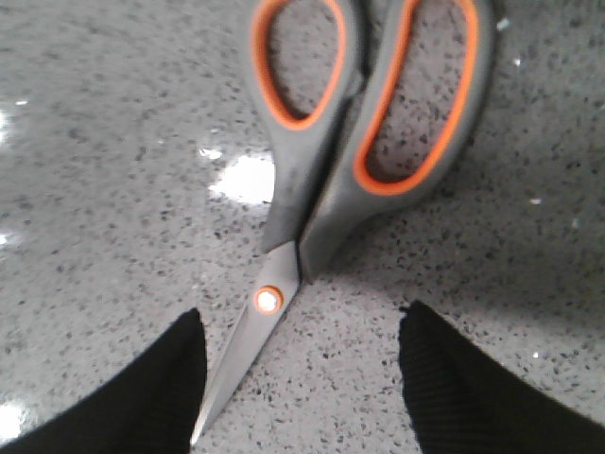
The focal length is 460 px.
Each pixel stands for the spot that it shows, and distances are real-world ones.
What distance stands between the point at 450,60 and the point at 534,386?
11.7 cm

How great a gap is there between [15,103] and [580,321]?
0.22 m

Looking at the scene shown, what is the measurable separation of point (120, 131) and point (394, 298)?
12.0cm

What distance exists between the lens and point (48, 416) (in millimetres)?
216

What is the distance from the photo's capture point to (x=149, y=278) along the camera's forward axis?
0.19 meters

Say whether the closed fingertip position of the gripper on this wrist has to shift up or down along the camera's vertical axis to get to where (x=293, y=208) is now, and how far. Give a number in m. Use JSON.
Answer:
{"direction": "up", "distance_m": 0.035}

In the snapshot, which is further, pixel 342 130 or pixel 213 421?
pixel 213 421

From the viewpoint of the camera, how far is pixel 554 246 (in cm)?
15.4

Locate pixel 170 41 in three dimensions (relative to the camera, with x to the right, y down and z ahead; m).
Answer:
(-0.048, -0.062, 0.165)

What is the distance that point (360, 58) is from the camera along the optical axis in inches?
5.79

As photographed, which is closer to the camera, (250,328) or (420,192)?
(420,192)

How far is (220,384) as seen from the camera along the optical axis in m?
0.18

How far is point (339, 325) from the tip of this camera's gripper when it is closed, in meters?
0.06

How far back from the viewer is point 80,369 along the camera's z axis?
206 millimetres

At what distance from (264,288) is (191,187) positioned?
47mm

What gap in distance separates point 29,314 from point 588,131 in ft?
0.74

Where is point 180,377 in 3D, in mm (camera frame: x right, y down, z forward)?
(-25, 32, 91)

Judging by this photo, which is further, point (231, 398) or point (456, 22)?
point (231, 398)

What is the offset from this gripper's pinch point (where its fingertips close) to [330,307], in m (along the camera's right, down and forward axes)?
(0.008, 0.002, 0.057)

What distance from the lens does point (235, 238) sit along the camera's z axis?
176 mm

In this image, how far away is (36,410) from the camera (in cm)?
21.7

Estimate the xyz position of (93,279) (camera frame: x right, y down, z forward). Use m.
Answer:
(-0.088, 0.026, 0.193)

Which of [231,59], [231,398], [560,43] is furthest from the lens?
[231,398]

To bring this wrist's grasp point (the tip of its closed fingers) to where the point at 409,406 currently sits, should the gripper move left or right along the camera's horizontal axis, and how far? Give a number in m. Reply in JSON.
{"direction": "right", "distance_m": 0.024}

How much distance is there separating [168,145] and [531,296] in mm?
140

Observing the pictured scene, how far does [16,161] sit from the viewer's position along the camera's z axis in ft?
0.62

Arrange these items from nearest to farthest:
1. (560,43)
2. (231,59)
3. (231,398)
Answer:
1. (560,43)
2. (231,59)
3. (231,398)
